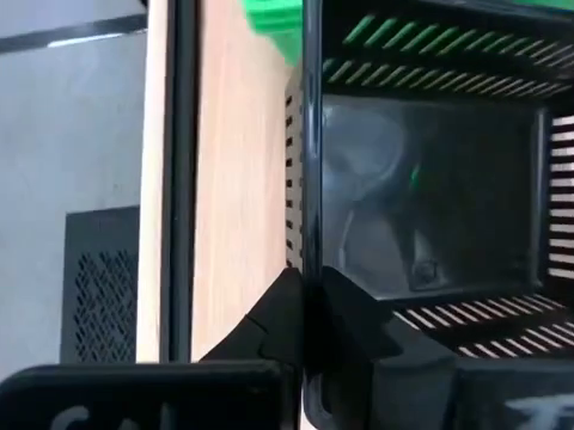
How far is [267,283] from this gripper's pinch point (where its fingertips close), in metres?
0.107

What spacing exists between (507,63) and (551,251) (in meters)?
0.110

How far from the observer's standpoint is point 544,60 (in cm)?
17.4

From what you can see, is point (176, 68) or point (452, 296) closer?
point (452, 296)

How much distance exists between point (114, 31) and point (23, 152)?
0.529 meters

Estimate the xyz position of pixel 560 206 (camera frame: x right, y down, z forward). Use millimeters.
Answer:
(150, -5, 218)

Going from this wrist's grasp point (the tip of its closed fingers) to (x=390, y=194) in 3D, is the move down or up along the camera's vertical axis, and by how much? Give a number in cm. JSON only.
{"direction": "up", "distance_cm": 3.1}

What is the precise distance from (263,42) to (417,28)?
0.421 feet

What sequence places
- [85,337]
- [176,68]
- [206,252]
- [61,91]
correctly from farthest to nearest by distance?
[61,91]
[85,337]
[176,68]
[206,252]

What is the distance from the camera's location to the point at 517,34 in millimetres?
152

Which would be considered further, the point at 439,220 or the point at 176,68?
the point at 176,68

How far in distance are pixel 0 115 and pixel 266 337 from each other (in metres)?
1.685

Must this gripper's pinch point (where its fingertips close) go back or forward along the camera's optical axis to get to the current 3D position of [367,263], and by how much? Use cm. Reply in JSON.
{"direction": "forward", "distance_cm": 9.0}

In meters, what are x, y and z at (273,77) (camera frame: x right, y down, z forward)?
(-0.009, -0.086, 0.240)

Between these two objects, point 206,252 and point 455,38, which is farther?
point 206,252

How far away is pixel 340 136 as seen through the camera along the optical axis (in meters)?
0.193

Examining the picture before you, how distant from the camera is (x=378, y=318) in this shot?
0.075 metres

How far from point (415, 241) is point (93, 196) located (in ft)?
4.000

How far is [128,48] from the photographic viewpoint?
51.68 inches

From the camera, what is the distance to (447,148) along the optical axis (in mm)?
210

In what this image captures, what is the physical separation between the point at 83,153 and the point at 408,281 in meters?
1.303

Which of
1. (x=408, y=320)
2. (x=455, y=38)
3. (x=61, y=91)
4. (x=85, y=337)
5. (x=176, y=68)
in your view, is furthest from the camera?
(x=61, y=91)

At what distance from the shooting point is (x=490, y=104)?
0.705 ft

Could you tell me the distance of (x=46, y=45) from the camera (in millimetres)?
1374

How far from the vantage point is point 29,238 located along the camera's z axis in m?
1.216

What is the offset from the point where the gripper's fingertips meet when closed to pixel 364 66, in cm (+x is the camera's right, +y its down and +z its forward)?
(2.8, -8.4, 5.9)

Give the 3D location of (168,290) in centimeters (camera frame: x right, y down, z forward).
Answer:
(-7.7, 4.9, 24.5)
